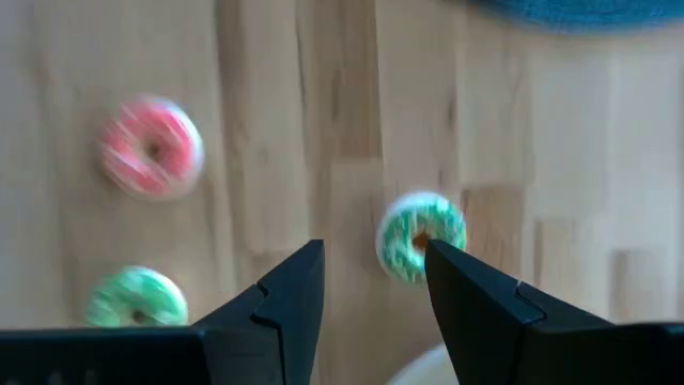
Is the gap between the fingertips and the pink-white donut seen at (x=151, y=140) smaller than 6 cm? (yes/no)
no
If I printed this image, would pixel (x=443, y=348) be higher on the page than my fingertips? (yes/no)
No.
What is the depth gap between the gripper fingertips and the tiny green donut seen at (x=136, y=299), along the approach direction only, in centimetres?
Approx. 5.5 cm.
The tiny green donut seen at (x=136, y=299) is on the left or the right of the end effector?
Left for the tiny green donut seen at (x=136, y=299).
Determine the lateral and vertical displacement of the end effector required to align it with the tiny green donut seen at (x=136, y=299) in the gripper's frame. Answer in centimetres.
It's 12.4 cm to the left and 6.2 cm down.
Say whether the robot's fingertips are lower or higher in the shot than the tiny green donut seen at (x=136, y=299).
The robot's fingertips are higher in the shot.
